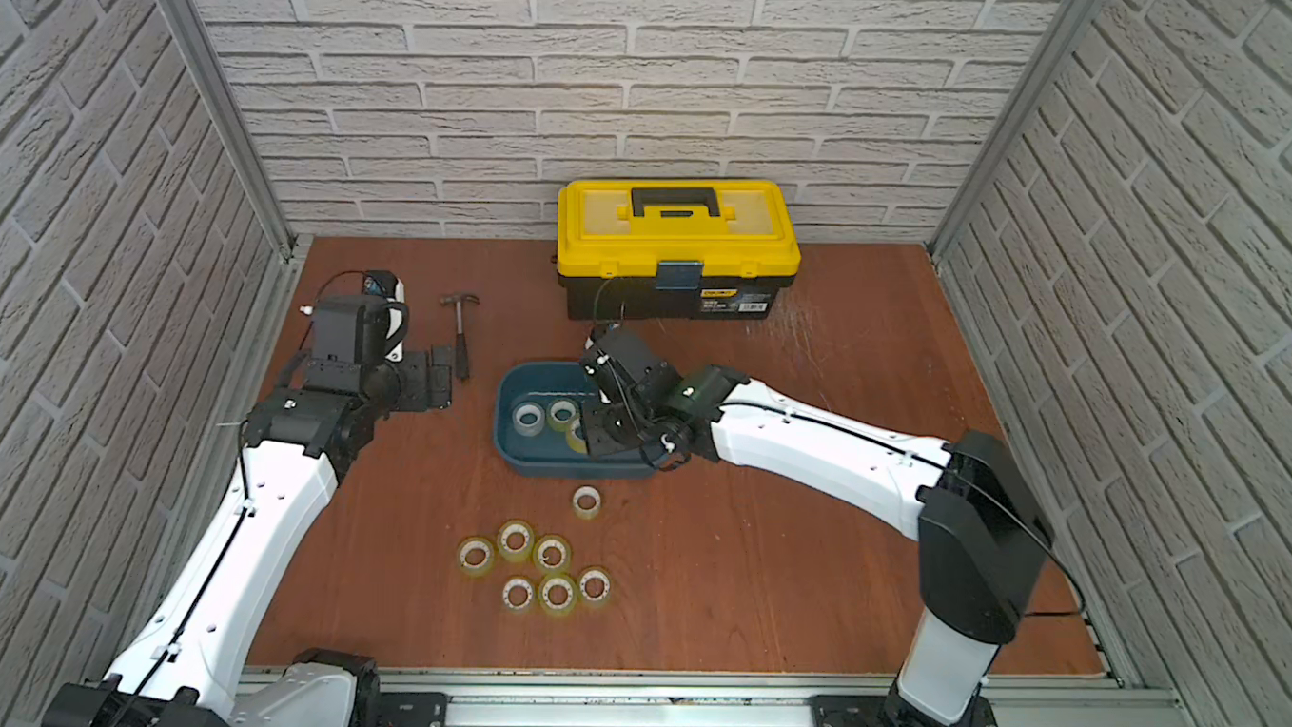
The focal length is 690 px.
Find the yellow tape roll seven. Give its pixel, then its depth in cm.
(517, 593), 84.8 cm
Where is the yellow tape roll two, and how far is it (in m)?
(474, 556), 0.875 m
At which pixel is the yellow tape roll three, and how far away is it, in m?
(517, 539), 0.889 m
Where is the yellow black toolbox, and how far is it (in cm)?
(626, 248), 100.5 cm
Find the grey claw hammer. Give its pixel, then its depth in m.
(456, 300), 1.129 m
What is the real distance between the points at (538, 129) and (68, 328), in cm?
67.2
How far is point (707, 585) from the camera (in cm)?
86.4
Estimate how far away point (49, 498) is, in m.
0.719
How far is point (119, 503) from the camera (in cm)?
83.3
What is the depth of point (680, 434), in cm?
60.7
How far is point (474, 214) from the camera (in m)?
1.231
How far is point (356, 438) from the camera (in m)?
0.563
